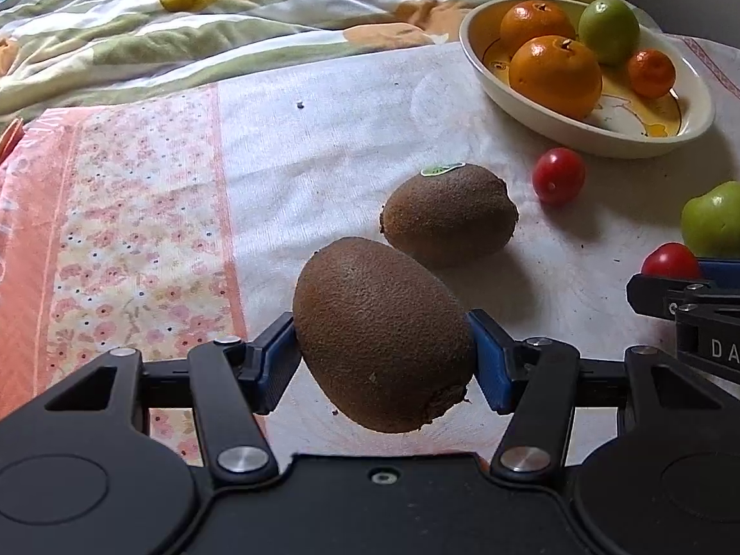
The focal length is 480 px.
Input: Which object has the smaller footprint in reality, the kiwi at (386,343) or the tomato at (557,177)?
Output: the tomato
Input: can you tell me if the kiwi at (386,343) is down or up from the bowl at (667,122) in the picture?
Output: down
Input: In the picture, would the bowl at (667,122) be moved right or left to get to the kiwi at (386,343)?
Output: left
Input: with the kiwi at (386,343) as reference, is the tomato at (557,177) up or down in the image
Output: up
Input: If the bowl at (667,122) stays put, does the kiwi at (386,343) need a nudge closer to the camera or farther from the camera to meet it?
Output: farther
